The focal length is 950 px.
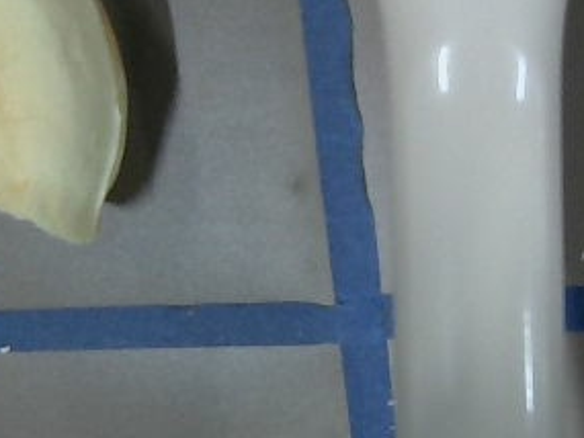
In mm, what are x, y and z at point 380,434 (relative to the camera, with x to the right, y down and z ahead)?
(19, 47, 204)

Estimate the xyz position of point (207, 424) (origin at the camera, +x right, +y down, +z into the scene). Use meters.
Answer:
(-0.018, 0.046, 0.213)

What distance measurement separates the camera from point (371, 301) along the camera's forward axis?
0.20 meters

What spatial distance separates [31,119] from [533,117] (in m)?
0.09

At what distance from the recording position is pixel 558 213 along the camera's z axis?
122 millimetres

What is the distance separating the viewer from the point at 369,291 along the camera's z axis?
0.19 m

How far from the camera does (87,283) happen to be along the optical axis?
0.21 m

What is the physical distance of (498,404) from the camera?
0.12 meters

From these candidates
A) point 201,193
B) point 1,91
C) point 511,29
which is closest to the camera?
point 511,29

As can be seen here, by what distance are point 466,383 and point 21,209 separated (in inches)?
3.65

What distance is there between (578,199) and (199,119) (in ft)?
0.25

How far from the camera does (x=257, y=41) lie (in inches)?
7.24

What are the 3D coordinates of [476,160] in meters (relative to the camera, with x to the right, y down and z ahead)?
(0.023, -0.007, 0.119)

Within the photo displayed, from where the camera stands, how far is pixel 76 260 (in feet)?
0.68

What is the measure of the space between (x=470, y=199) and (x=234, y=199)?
0.08m

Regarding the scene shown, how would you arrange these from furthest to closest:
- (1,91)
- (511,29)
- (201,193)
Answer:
(201,193)
(1,91)
(511,29)

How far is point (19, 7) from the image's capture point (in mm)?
165

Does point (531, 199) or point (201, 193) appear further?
point (201, 193)

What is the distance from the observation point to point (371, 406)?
7.97 inches

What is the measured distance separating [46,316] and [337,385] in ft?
0.21

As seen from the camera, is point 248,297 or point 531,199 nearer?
point 531,199

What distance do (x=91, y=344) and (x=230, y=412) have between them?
3.4cm

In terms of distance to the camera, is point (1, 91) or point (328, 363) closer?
point (1, 91)
